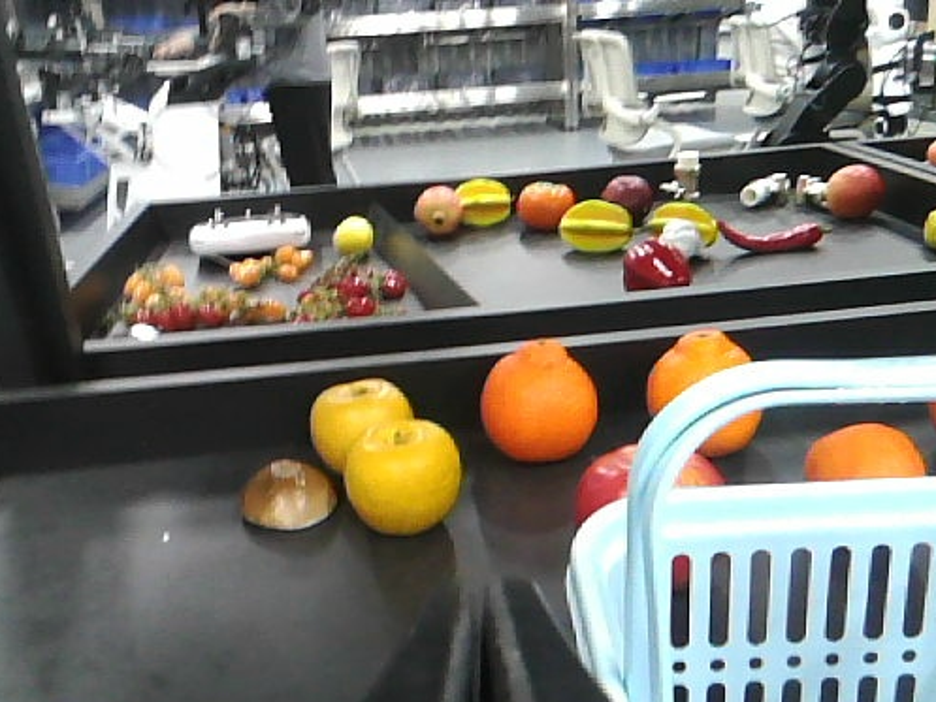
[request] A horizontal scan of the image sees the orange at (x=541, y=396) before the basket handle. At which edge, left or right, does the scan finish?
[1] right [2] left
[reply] [1]
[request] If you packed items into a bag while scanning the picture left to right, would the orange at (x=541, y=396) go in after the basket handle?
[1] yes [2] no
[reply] [2]
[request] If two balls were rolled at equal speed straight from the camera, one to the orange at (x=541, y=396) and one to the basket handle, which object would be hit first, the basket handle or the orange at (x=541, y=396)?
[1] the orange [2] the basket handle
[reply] [2]
